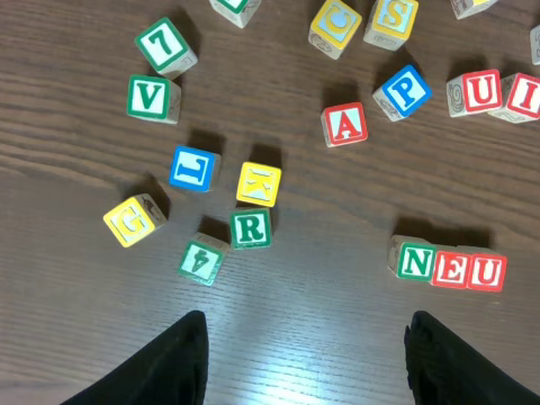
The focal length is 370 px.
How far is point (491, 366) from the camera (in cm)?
6.6
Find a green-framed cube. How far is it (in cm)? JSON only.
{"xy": [250, 221], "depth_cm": 28.5}
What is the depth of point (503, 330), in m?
0.34
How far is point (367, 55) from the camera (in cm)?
30.5
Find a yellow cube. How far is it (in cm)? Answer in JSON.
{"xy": [260, 178], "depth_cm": 28.2}
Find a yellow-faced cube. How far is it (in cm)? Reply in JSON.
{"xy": [389, 26], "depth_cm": 27.4}
